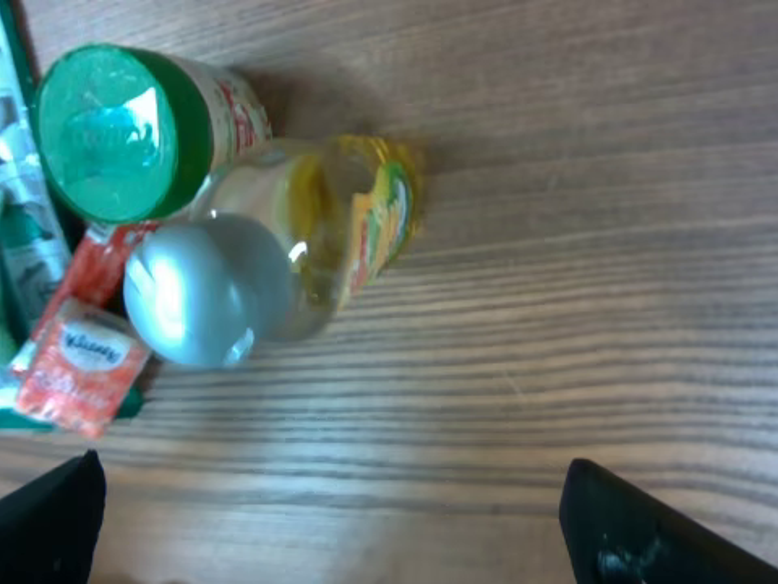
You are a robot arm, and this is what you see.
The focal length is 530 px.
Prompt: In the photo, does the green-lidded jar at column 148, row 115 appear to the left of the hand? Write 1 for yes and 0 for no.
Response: 1

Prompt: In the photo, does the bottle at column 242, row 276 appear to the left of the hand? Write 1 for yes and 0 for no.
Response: 1

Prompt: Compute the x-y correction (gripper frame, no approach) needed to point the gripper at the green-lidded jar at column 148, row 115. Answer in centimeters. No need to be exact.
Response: left 7, up 5

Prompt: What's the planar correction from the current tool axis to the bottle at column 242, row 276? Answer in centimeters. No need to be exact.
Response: left 2, up 3

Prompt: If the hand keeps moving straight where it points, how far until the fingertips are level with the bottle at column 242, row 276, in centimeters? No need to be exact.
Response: 3

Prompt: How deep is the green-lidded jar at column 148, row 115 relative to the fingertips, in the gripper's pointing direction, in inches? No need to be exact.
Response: 5

